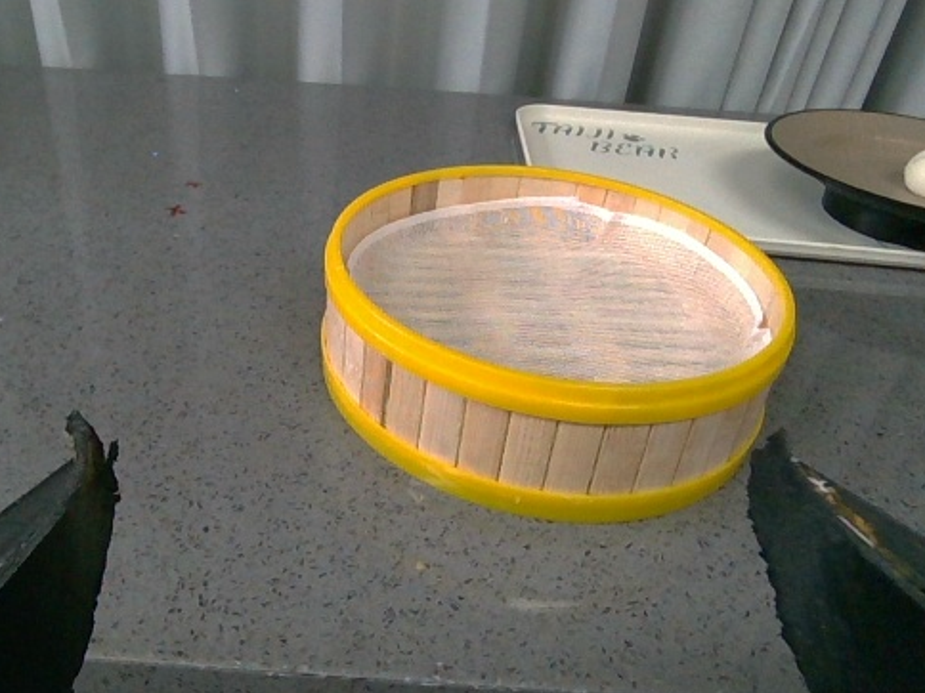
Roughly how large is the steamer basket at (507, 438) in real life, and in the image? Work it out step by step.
Physical span ≈ 18.2 cm
Opposite edges: (327, 299), (769, 387)
Span in pixels = √((769 - 327)² + (387 - 299)²) = 451 px
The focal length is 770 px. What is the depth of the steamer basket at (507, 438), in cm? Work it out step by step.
Depth = focal length · physical span / span in pixels = 770 · 18.2 / 451 = 31.1 cm
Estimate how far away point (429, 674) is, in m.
0.25
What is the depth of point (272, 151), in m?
0.64
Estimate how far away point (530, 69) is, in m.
0.81
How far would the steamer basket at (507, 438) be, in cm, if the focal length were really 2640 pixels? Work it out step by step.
Depth = focal length · physical span / span in pixels = 2640 · 18.2 / 451 = 106.5 cm
